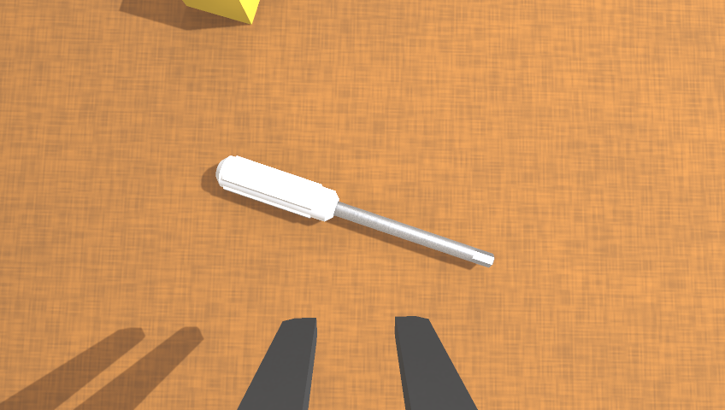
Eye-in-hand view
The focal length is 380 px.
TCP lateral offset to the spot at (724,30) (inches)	right 7.6
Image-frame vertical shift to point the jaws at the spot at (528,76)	up
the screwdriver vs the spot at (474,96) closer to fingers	screwdriver
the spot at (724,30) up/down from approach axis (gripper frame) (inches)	up 2.9
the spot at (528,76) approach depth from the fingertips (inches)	5.1
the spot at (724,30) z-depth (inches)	7.9
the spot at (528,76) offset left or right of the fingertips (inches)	right 3.5
